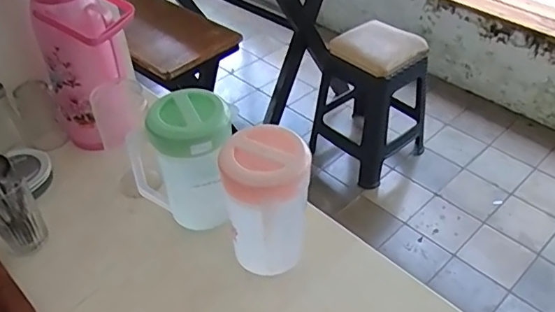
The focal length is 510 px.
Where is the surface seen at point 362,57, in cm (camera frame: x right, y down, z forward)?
(29.9, -34.6, 180.0)

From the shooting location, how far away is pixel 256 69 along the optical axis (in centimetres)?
284.7

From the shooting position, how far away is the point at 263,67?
2795mm

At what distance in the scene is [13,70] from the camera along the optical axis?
98.9cm

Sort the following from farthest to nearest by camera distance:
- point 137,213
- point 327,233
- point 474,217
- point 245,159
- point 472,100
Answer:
point 472,100 > point 474,217 > point 137,213 > point 327,233 > point 245,159

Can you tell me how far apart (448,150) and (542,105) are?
485 millimetres

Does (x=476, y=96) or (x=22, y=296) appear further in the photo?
(x=476, y=96)

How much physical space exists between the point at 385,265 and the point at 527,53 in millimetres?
1763

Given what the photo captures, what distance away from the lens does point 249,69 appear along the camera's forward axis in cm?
288.4

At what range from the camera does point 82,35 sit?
87.2 cm

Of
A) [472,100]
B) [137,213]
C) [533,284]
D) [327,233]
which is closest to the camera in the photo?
[327,233]

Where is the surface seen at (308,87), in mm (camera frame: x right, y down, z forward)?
(146, -320, 2401)

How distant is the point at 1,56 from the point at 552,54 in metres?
2.014

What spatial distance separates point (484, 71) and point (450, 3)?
0.352 meters

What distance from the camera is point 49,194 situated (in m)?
0.963

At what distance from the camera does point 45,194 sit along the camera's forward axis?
3.135 feet

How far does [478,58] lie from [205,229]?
1909mm

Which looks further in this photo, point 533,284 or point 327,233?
point 533,284

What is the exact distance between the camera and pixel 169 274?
824mm

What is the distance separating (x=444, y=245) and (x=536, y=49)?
97.2 cm

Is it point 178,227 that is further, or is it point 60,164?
point 60,164

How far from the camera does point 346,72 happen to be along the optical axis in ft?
7.363

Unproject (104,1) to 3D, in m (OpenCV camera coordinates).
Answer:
(-0.317, -0.282, 0.937)
